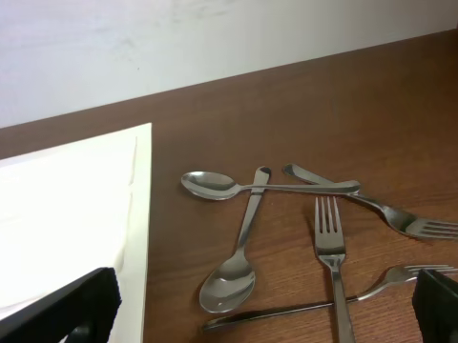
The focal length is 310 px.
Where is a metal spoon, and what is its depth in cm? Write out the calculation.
Location: (213, 186)
Edge pixels: (182, 184), (350, 194)
Size in pixels = sqrt((350 - 182)^2 + (194 - 184)^2) = 168 px
True size: about 18.9 cm
Depth = focal length * true size / size in pixels = 310 * 18.9 / 168 = 34.9 cm
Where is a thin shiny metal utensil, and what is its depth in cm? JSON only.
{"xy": [402, 274], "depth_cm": 24.9}
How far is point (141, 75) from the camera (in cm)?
56.7
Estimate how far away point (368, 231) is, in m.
0.287
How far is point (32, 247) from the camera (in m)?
0.314
